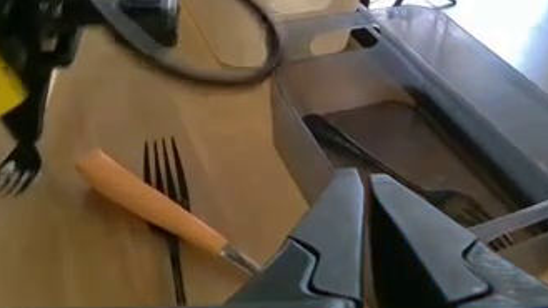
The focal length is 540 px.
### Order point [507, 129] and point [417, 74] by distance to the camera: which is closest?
Point [507, 129].

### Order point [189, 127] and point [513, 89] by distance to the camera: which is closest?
Point [513, 89].

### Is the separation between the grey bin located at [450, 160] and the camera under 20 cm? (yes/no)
No.

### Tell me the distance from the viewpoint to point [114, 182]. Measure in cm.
Approximately 33.1 cm.

